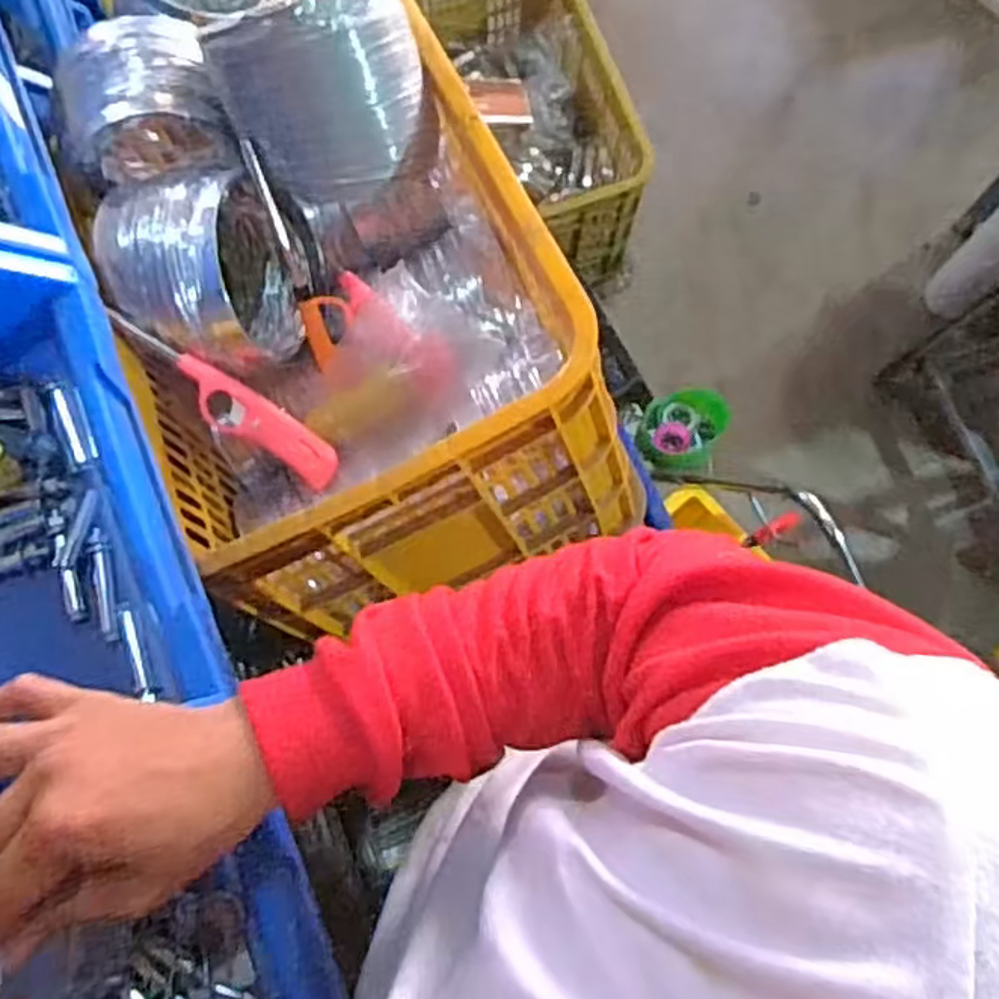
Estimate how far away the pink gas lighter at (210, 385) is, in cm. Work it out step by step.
Edges: (109, 319), (339, 458)
Real size ≈ 22.2 cm
Apparent size = √((339 - 109)² + (458 - 319)²) = 269 px
Focal length ≈ 890 px
Distance = focal length · real size / apparent size = 890 · 22.2 / 269 = 73.4 cm
